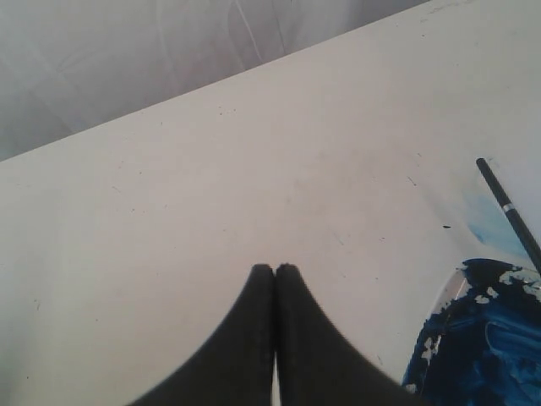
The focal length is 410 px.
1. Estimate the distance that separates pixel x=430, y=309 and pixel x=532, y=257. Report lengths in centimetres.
9.5 cm.
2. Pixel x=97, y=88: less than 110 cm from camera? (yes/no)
Yes.
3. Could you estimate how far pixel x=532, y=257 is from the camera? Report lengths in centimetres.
35.3 cm.
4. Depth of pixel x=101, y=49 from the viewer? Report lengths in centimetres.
68.4 cm.
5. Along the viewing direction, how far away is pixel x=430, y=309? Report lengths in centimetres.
35.5 cm.
